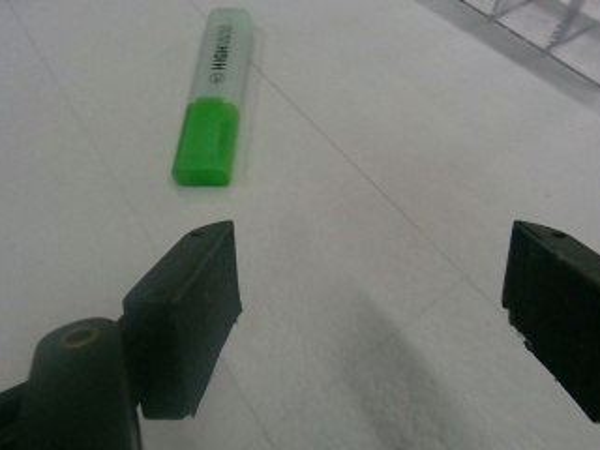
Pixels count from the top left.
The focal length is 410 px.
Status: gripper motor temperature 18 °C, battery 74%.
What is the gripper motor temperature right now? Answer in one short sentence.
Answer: The gripper motor temperature is 18 °C.
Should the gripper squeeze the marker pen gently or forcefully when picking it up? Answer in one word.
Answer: Gently
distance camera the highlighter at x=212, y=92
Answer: 19.6 cm.
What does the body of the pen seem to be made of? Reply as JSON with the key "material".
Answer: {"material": "plastic"}
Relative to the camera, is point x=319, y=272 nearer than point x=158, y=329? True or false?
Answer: False.
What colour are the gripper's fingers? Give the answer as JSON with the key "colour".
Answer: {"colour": "black"}
